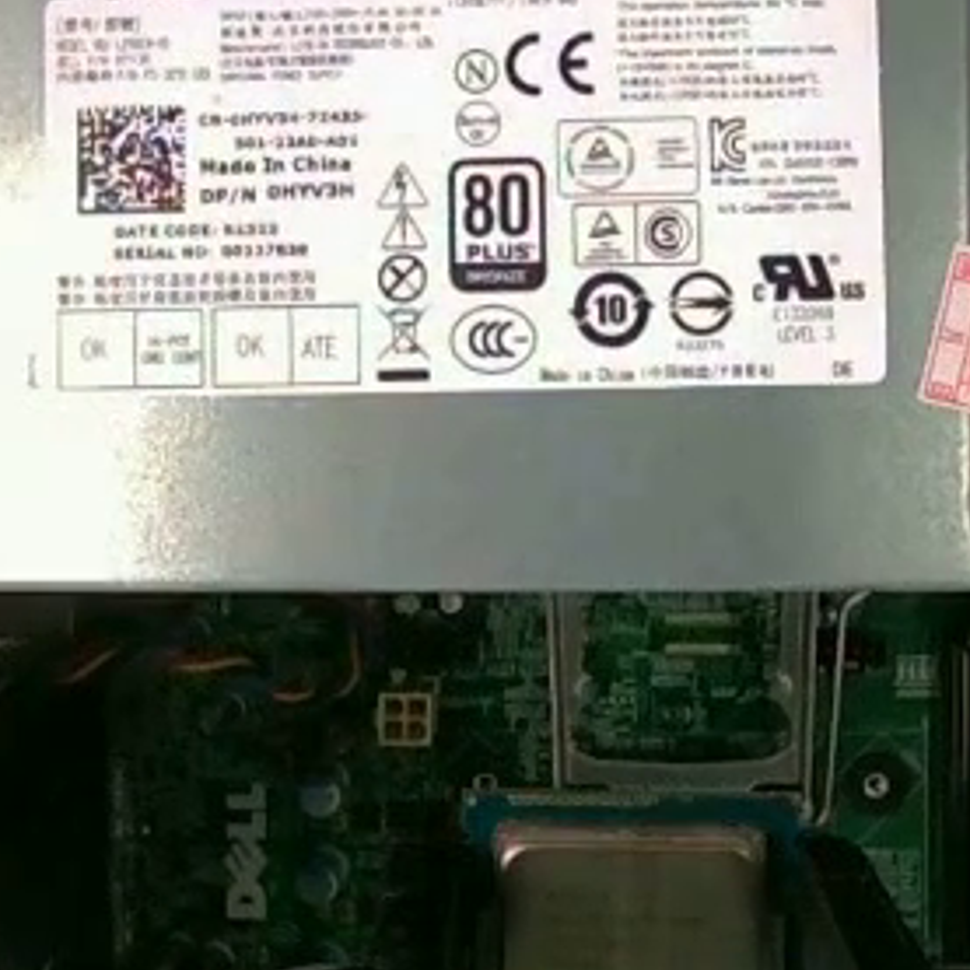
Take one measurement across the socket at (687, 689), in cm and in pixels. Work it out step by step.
True size ~ 4.6 cm
Endpoints: (562, 689), (807, 689)
Apparent size = 807 - 562 = 245 px
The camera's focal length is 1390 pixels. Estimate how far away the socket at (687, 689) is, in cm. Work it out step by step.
Distance = focal length * true size / apparent size = 1390 * 4.6 / 245 = 26.1 cm
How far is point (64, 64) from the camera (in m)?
0.129
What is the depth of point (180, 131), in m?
0.129
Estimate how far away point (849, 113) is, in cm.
12.8
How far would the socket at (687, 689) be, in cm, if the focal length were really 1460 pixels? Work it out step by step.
Distance = focal length * true size / apparent size = 1460 * 4.6 / 245 = 27.4 cm
